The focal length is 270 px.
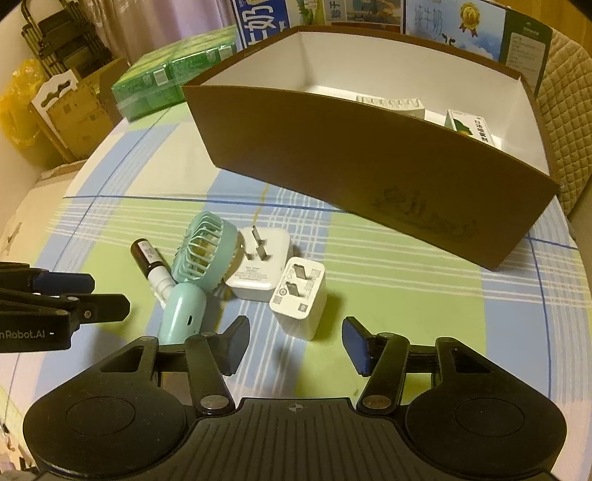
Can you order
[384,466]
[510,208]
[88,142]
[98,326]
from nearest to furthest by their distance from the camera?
[384,466], [510,208], [98,326], [88,142]

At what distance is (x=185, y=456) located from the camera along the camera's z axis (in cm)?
3.8

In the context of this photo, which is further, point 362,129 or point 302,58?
point 302,58

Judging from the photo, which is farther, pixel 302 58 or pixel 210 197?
pixel 302 58

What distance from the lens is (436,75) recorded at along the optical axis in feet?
0.941

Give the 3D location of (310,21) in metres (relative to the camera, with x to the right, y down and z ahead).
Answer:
(0.023, -0.375, 0.325)

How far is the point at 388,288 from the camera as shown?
0.219 meters

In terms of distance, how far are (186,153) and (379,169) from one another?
28.4 centimetres

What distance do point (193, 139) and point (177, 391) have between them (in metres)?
0.350

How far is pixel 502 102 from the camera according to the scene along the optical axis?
253 mm

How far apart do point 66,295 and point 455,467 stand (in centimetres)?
19.1

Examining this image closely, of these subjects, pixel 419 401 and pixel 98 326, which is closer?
pixel 419 401

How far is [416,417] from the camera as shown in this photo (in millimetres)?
49

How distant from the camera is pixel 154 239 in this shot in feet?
0.923

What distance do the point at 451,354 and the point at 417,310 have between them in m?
0.139

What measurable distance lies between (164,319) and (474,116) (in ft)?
1.402

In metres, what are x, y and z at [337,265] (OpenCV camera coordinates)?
(0.036, 0.009, 0.236)

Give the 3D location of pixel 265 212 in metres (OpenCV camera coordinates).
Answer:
(-0.030, -0.043, 0.278)

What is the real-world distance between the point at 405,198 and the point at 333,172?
0.065 metres

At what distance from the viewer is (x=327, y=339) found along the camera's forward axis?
0.666ft

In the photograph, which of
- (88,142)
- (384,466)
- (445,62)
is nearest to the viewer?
(384,466)

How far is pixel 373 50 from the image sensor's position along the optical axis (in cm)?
30.5

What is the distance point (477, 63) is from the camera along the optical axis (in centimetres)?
23.5
